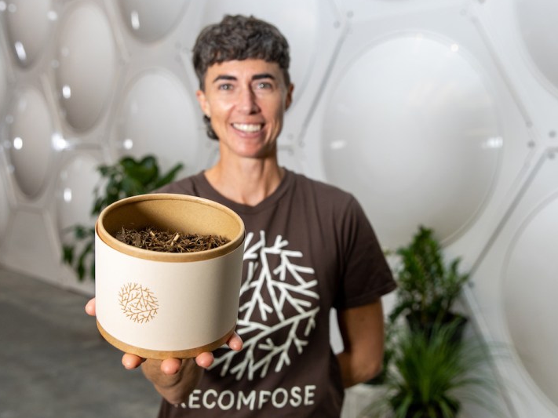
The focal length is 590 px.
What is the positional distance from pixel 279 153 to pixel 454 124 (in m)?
1.07

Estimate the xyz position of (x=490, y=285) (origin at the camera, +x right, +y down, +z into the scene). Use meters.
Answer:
(0.88, 0.32, 2.44)

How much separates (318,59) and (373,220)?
0.85m

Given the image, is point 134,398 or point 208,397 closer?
point 208,397

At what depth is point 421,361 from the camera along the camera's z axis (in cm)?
220

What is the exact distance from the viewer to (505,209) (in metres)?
2.34

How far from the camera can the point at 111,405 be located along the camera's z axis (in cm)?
285

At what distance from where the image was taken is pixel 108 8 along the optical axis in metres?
4.18

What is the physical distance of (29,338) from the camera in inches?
146

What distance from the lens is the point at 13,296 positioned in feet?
15.2

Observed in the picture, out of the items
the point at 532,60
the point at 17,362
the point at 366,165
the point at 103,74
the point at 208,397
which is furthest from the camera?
the point at 103,74

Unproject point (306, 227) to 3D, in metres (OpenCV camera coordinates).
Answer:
(0.05, 0.03, 1.02)

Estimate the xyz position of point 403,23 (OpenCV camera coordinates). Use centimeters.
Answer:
(54, -80, 260)

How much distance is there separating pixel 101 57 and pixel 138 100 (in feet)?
1.85

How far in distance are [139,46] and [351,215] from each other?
3.30 metres

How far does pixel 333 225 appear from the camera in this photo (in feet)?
3.39

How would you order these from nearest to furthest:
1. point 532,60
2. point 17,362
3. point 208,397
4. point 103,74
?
1. point 208,397
2. point 532,60
3. point 17,362
4. point 103,74

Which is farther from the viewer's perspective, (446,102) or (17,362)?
(17,362)

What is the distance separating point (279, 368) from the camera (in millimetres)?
979

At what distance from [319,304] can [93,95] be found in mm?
3736

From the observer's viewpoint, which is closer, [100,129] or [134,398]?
[134,398]

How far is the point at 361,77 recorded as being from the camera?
2696 mm

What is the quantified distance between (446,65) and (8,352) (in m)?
2.88
